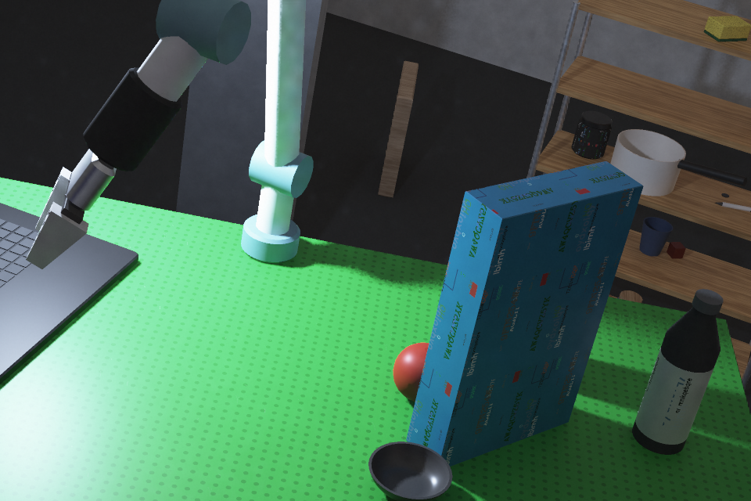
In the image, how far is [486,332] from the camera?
128.3 centimetres

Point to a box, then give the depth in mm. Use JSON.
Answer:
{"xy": [521, 308], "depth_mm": 1297}

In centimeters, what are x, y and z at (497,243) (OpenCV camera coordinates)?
(11.4, -0.7, 121.7)

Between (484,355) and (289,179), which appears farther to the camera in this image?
(289,179)

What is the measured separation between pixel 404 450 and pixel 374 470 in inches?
1.83

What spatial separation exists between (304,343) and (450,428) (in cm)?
25.4

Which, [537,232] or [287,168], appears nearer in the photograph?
[537,232]

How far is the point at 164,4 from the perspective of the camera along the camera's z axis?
1.093 meters

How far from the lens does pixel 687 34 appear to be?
9.544ft

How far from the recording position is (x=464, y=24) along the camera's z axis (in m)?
4.812

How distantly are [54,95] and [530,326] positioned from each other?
297.6 centimetres

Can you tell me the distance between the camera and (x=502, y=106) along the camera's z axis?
4523mm

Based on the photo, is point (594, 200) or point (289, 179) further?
point (289, 179)

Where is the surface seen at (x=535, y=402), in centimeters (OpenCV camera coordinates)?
(17.4, 16.5, 140.8)

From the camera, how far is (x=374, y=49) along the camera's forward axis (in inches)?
187.51

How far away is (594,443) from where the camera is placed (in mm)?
1449

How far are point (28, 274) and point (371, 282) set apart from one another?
0.423m

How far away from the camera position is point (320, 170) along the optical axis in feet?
12.769
